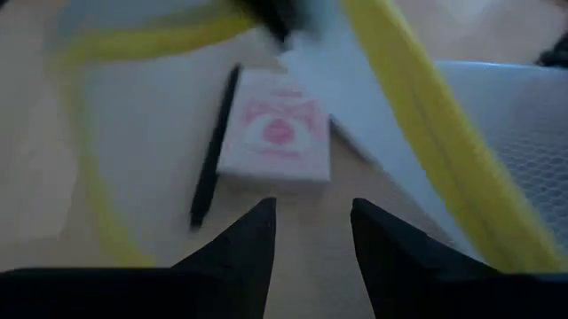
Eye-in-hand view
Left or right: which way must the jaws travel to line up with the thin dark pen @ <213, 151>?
left
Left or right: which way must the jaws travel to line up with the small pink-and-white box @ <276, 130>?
left
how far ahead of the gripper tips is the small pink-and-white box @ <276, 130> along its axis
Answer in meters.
0.108 m
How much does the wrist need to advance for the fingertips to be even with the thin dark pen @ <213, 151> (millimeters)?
99 mm
